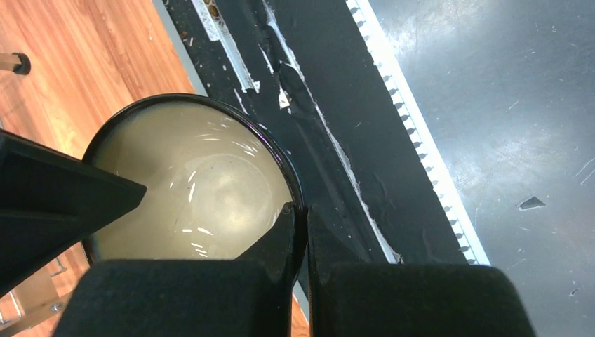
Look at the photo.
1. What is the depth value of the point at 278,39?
243 millimeters
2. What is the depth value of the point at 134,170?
166 millimeters
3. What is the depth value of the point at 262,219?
175 millimeters
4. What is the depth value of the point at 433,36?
208 millimeters
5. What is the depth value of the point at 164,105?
146 millimeters
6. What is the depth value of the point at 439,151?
219 millimeters
